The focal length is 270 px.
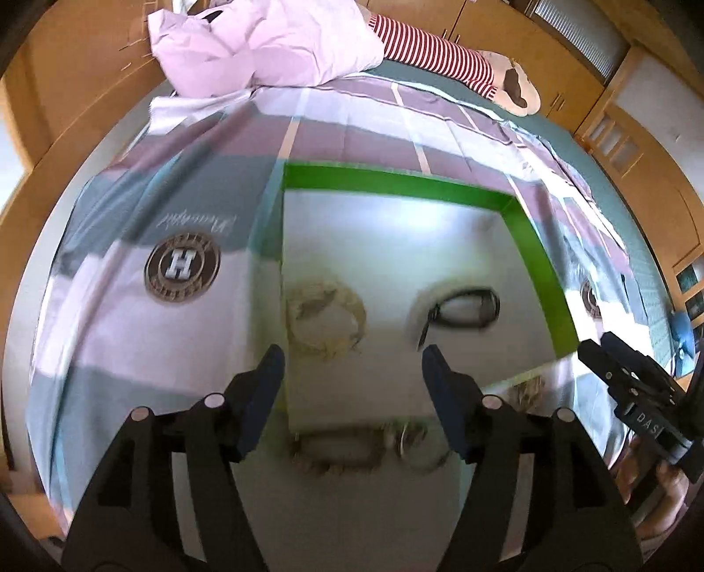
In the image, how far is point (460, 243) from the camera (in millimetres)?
310

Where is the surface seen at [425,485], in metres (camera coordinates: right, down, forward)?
(0.062, 0.175, 0.174)

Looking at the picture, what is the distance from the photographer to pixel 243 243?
0.244 m

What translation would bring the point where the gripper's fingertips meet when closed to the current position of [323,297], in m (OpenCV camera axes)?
(-0.025, -0.019, 0.106)

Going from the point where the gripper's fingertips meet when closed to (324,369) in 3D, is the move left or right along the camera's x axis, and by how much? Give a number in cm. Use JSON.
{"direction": "left", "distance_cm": 2.2}

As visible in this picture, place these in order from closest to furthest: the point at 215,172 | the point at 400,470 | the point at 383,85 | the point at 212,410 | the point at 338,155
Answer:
the point at 212,410 → the point at 400,470 → the point at 215,172 → the point at 338,155 → the point at 383,85

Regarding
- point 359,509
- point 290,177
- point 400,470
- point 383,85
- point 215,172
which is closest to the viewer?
point 359,509

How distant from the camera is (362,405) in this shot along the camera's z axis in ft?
0.656

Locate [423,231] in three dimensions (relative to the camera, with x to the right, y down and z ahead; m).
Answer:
(0.083, -0.056, 0.303)

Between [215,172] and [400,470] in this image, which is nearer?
[400,470]

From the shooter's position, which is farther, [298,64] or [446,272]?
[298,64]

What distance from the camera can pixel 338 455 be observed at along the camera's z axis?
0.580 feet

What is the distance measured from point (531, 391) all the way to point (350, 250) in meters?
0.258

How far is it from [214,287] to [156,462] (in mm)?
189

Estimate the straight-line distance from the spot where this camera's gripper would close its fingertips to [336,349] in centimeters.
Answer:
9.0

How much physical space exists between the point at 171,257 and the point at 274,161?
0.572 ft

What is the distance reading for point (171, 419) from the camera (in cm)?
6.7

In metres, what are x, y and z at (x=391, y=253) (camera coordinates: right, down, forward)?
(0.041, -0.027, 0.277)

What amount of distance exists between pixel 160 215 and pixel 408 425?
1.051 ft

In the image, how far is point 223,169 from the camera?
284 millimetres

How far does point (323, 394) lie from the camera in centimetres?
19.8

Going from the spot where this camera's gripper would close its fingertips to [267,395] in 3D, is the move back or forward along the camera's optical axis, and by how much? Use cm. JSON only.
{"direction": "back", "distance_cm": 4.2}

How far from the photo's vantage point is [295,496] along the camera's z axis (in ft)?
0.500

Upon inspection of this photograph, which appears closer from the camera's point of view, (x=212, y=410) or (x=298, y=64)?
(x=212, y=410)

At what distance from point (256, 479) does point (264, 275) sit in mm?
175

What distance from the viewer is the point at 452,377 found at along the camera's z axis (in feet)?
0.294

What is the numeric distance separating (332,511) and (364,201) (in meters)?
0.284
